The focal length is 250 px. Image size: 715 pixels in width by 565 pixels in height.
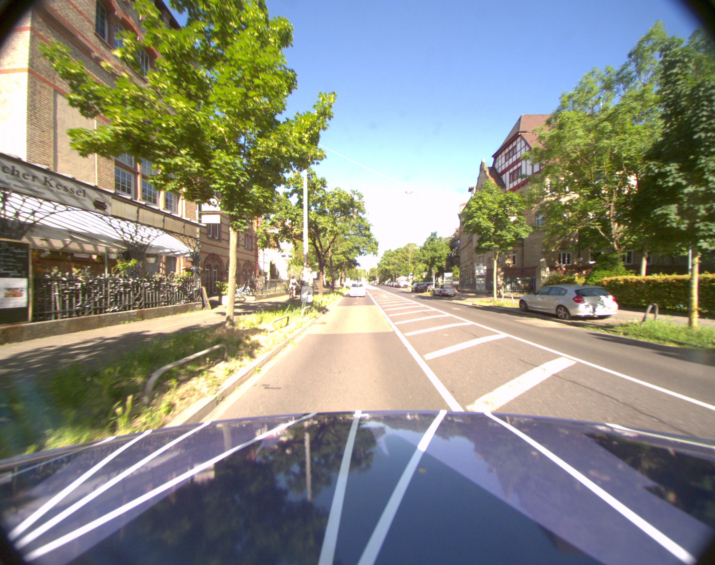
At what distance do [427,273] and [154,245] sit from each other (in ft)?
205

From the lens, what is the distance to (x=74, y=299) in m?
6.18

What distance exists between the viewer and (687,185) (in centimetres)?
641

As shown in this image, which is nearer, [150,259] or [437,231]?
[150,259]

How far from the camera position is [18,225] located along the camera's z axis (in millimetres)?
5445

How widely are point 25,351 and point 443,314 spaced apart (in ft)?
42.2

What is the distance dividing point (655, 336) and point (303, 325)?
10.7 meters

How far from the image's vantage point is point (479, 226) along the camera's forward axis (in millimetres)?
15358

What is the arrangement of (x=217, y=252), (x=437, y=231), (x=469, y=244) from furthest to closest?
(x=469, y=244) > (x=437, y=231) > (x=217, y=252)

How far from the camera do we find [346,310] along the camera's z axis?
14818mm

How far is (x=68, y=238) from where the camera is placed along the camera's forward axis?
6.09 m

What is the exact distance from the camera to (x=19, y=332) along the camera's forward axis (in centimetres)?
508

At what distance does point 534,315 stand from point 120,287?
15.9 meters

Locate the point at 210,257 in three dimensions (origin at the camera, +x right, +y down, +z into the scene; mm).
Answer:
(-12687, -2401, 21506)

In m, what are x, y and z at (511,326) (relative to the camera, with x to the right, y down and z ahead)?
(5.63, 1.52, 9.24)

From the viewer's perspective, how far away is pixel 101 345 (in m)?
5.48

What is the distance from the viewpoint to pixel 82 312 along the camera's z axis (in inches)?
249

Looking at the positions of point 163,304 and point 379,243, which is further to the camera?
point 379,243

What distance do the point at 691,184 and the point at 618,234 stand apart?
1253 centimetres

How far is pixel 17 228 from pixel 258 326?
549cm

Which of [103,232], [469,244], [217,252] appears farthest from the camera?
[469,244]

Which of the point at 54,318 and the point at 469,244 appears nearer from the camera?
the point at 54,318

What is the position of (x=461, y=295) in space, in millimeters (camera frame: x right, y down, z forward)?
(11076, 1036, 27069)
